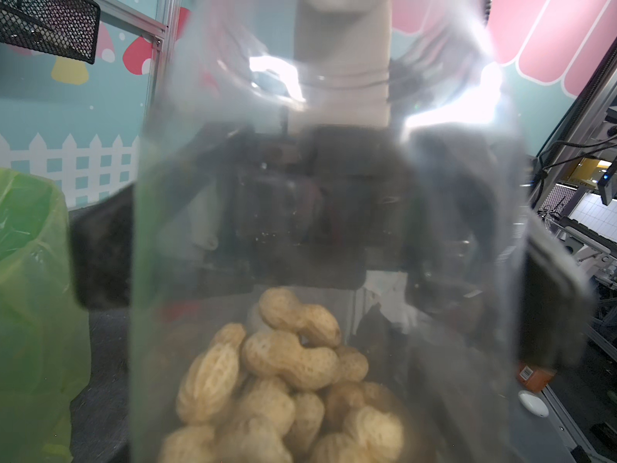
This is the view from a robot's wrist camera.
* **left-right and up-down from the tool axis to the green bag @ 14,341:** 17 cm left and 3 cm down
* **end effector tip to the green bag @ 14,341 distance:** 18 cm
